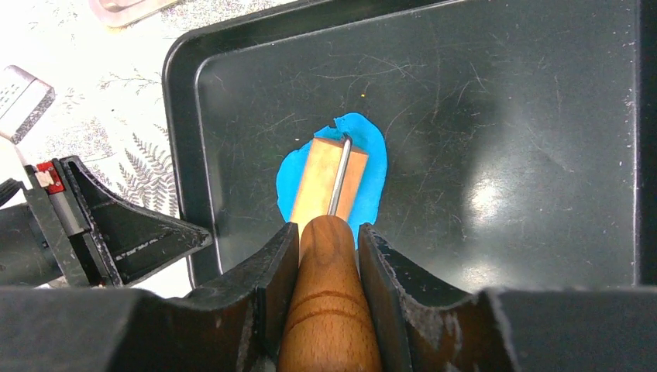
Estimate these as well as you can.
- Distance of the spot at pixel [489, 53] relative to the rolling pin near [318, 177]?
[A] 20in
[B] 5in
[C] 10in
- [B]
- Distance of the spot at pixel [373, 128] relative to the spot at pixel [211, 184]?
[A] 3in
[B] 6in
- [B]
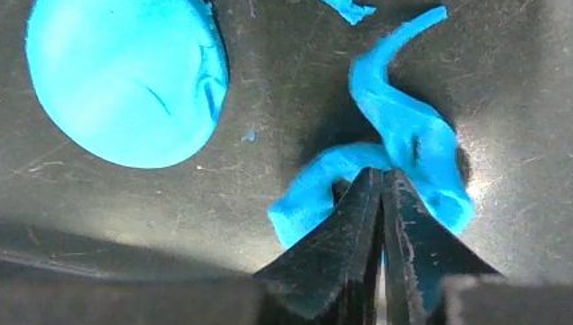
- Distance of the spot at pixel [69, 180] relative to the blue crumb near [344, 1]?
[A] 4in
[B] 16in
[C] 31in
[D] 8in
- [A]
- Distance of the spot at pixel [241, 133] relative to the spot at pixel [564, 93] in inches? No need to be exact.
- 4in
